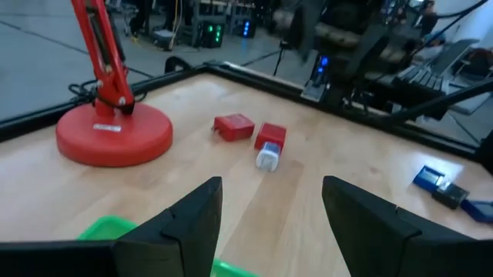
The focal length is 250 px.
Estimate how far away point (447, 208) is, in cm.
37.8
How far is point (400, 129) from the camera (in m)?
0.59
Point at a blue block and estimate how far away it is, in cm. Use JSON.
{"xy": [428, 179], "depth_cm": 41.1}
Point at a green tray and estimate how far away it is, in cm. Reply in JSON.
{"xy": [112, 226], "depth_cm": 17.3}
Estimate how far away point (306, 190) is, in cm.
34.4
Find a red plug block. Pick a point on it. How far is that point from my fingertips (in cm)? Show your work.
Where the fingertips would meet: at (271, 184), depth ≈ 11.0 cm
Red plug block: at (233, 126), depth ≈ 40.6 cm
Ahead = object depth - fingertip depth = 40.6 - 11.0 = 29.6 cm
Right of the fingertips ≈ -3.4 cm
Down from the fingertips ≈ -4.3 cm
Total distance = √(ahead² + right² + down²) = √(29.6² + (-3.4)² + (-4.3)²) = 30.1 cm
